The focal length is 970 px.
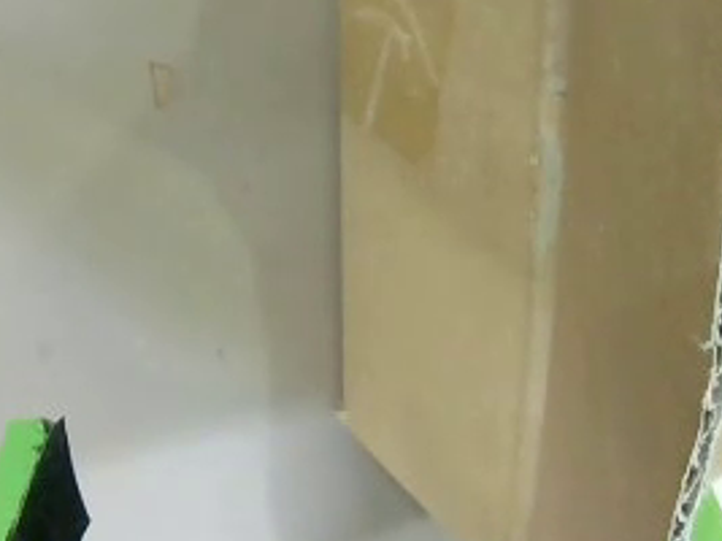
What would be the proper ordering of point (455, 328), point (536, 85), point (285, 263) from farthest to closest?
1. point (285, 263)
2. point (455, 328)
3. point (536, 85)

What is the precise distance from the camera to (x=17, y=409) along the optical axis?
0.910ft

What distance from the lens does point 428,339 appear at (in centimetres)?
26.6

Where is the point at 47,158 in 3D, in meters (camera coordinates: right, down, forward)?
(-0.085, -0.030, 0.253)

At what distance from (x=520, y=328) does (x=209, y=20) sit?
120 millimetres

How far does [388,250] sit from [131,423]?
99 mm

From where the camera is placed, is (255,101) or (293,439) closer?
(255,101)

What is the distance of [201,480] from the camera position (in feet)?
1.06

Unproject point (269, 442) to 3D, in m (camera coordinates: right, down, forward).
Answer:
(-0.031, 0.059, 0.331)

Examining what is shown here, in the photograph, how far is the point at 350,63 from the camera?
27.6 centimetres

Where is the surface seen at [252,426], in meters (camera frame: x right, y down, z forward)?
(-0.036, 0.053, 0.324)

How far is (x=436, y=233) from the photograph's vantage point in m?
0.25

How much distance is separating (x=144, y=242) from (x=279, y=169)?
0.05 meters

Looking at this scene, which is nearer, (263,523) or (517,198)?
(517,198)

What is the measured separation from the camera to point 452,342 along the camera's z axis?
25.3 centimetres

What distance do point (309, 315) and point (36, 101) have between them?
116 millimetres

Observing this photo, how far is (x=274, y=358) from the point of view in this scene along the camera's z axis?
1.044 feet

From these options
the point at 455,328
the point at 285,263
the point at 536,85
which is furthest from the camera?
the point at 285,263

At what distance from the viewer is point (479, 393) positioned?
247 mm

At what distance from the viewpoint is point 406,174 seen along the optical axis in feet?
0.85

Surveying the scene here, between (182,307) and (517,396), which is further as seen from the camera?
(182,307)

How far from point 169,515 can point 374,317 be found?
10.1cm

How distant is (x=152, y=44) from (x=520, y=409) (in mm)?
136
